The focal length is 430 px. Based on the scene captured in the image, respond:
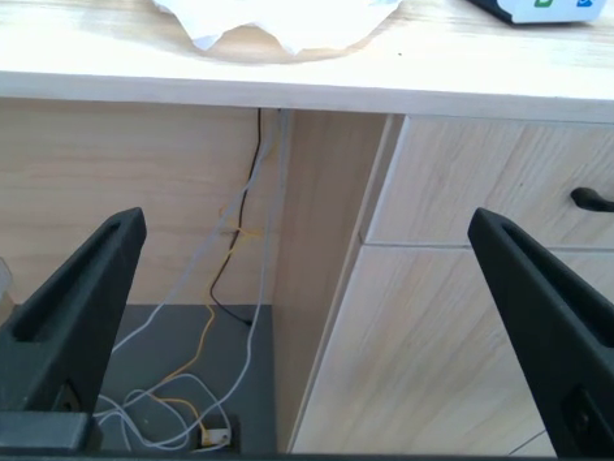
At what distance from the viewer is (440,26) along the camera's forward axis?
0.34 meters

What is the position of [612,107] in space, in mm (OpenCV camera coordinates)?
(211, -86, 313)

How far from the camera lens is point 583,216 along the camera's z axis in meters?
0.41

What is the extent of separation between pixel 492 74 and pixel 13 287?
1.18 metres

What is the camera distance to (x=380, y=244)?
40.5 cm

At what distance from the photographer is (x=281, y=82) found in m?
0.28

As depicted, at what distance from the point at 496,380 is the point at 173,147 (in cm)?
66.0

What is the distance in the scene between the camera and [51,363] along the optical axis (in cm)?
7.2

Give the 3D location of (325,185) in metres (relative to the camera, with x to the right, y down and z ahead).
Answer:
(0.020, -0.052, 0.504)

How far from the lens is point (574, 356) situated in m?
0.09

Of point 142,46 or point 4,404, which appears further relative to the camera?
point 142,46

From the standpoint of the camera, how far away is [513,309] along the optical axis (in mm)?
112

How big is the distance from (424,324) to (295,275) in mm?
280

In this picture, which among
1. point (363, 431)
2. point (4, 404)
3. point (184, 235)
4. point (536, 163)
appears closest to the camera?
point (4, 404)

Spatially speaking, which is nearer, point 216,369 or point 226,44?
point 226,44

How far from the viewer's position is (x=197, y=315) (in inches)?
44.11

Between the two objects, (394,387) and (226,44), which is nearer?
(226,44)

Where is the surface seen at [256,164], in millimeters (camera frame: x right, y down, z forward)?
(-100, -127, 829)

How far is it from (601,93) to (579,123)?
0.02 meters

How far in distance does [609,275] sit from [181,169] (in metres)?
0.69

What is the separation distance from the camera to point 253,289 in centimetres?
113.2

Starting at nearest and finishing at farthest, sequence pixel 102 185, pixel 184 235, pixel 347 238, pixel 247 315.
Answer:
pixel 347 238, pixel 102 185, pixel 184 235, pixel 247 315

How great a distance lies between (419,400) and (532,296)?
0.60 m
